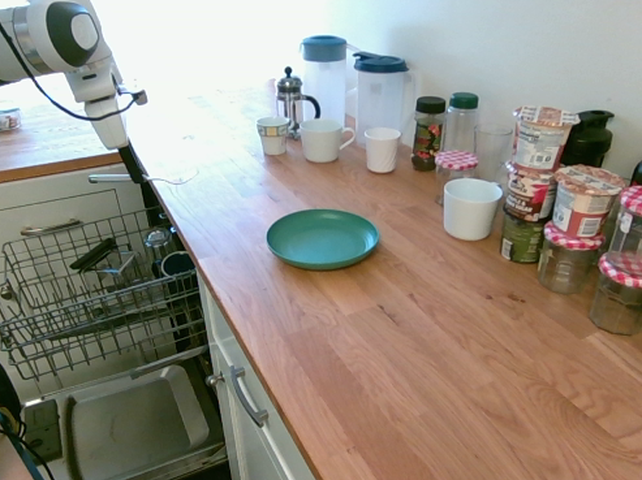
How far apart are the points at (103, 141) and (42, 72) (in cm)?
12.6
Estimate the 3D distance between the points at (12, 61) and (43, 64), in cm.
4.0
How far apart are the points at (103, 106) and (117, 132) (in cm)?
4.3
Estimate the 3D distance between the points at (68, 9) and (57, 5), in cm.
1.3
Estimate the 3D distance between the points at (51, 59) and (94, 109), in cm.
9.8
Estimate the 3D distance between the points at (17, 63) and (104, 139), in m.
0.15
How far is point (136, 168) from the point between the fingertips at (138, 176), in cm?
2.5
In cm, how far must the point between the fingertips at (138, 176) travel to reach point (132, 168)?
2.7
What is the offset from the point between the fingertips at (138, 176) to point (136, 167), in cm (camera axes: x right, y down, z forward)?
0.5, -1.3, -2.4
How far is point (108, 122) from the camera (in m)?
0.80
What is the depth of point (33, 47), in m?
0.69
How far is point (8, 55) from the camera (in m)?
0.70
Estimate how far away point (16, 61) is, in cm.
70.5
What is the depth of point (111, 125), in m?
0.80
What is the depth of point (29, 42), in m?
0.69
